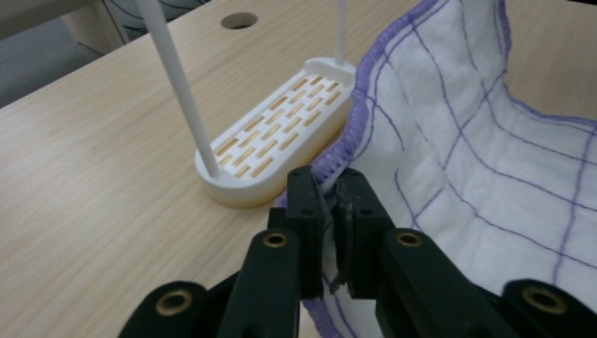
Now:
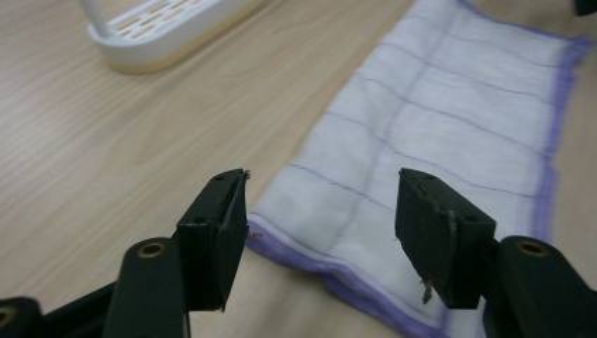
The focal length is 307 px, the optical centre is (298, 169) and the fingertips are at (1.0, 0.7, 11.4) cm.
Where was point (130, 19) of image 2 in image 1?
[229, 139]
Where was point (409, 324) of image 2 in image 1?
out of view
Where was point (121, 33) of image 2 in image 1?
[223, 159]
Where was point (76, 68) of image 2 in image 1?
[177, 199]
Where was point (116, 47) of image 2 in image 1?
[228, 188]
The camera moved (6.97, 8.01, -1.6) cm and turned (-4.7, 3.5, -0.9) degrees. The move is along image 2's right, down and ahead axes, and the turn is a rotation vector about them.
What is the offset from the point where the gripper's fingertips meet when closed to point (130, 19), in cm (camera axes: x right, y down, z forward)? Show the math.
In image 1: (229, 139)
Lens distortion: small
With the camera's turn undone = (229, 139) rotated by (4.7, -3.5, 0.9) degrees = (209, 111)
Shift in y = 111 - 19 = 92 px
Pixels from centre = 111 - 169 = -58 px
Depth = (focal length × move down - pixels from centre × move ahead) / shift = (307 × 8.01 - (-58) × (-1.6)) / 92 = (2459.07 - 92.8) / 92 = 2366.27 / 92 = 25.7 cm
Right of the camera ≈ -14.2 cm
Down from the camera ≈ -12.8 cm
From the fingertips = (right, down, depth) - fingertips = (-14.2, -12.8, 25.7) - (1.0, 0.7, 11.4) = (-15.2, -13.5, 14.3) cm
Would the fingertips close on that exact spot? no
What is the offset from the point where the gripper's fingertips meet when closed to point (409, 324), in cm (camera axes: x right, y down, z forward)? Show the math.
In image 1: out of view, so can't triangulate
Depth by eye ≈ 13.4 cm
Right of the camera = (x - centre x) × depth / focal length = (409 - 298) × 13.4 / 307 = 4.8 cm
Down from the camera = (y - centre y) × depth / focal length = (324 - 169) × 13.4 / 307 = 6.8 cm
From the fingertips = (right, down, depth) - fingertips = (4.8, 6.8, 13.4) - (1.0, 0.7, 11.4) = (3.8, 6.1, 2.0) cm
Would the fingertips close on that exact spot? no
